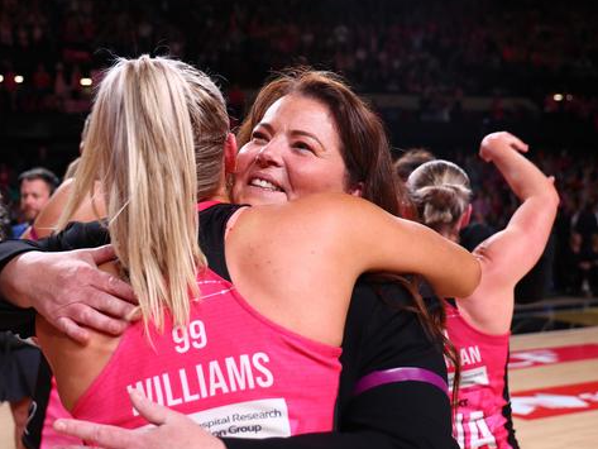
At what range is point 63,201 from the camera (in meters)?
3.39

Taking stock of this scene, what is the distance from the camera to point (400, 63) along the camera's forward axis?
1698 cm

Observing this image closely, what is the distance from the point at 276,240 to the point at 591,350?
23.9ft

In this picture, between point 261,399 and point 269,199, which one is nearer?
point 261,399

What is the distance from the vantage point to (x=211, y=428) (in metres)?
1.26

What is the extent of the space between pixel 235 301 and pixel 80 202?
13.4 inches

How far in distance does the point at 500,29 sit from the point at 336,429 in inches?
767

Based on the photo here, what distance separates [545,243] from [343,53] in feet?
46.9

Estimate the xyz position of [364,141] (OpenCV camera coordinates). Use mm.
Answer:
(123, -156, 1712)

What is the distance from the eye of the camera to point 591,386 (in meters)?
6.66

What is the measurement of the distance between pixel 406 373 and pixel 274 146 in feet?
1.71

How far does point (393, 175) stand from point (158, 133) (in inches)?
25.2

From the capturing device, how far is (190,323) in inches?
49.6

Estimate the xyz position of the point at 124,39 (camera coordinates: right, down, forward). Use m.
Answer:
(-2.68, -2.84, 13.92)

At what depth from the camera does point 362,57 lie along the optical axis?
1658 centimetres

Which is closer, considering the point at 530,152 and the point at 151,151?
the point at 151,151

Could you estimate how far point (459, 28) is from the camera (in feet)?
62.8

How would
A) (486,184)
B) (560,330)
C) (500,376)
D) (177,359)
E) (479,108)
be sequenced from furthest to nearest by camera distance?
(479,108), (486,184), (560,330), (500,376), (177,359)

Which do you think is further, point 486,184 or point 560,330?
point 486,184

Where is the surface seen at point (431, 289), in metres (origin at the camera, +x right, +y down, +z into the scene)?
(0.25, 0.12, 1.74)

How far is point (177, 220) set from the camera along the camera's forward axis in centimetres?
126

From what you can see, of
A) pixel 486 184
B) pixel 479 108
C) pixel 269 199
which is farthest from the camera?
pixel 479 108

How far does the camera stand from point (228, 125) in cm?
142
